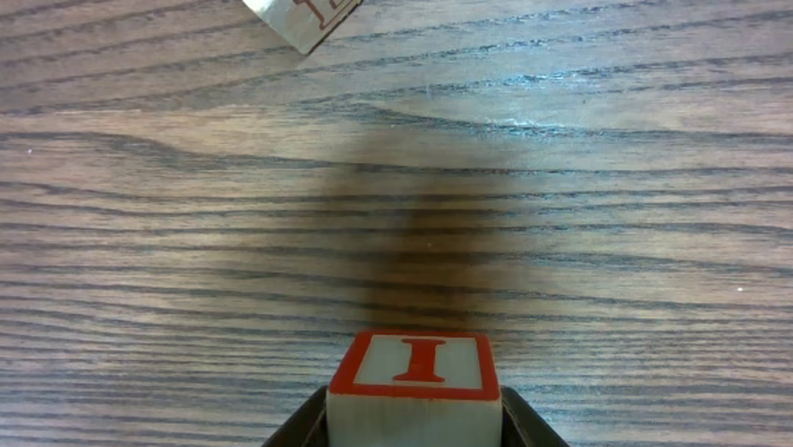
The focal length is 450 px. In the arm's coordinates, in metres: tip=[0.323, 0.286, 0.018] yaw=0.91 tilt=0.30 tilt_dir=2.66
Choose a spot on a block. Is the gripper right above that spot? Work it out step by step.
Block: at (413, 395)
Going straight down, the gripper lands at: (413, 412)
Gap right in the image ≈ 0.001 m
Gap up in the image ≈ 0.011 m
Image right, in the arm's axes = (cos(yaw), sin(yaw)) = (cos(0.91), sin(0.91)) = (0.614, 0.790)
Image up, in the arm's axes = (-sin(yaw), cos(yaw)) = (-0.790, 0.614)
Move = gap right × image right + gap up × image up = 0.001 × (0.614, 0.790) + 0.011 × (-0.790, 0.614) = (-0.008, 0.008) m
Target = tip + move = (0.323, 0.286) + (-0.008, 0.008) = (0.315, 0.294) m
Distance to move = √((-0.008)² + 0.008²) = 0.011 m
Lined up (within 0.02 m)? 0.011 < 0.02, so yes
